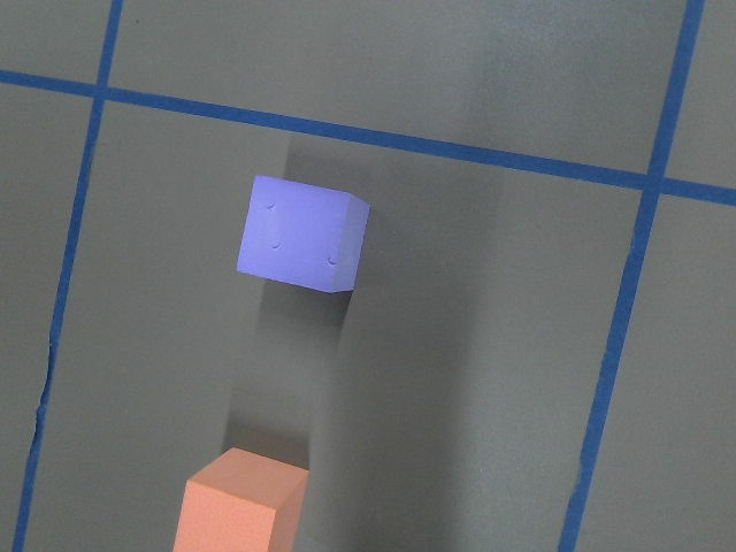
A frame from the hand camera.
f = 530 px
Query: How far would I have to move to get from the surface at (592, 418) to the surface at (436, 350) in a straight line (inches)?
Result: 4.3 inches.
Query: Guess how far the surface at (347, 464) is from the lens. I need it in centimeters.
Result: 37.5 centimeters.
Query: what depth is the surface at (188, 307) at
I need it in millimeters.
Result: 399 millimeters.
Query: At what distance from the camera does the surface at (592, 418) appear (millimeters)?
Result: 342 millimeters.
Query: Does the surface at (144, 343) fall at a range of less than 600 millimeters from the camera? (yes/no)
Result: Yes.
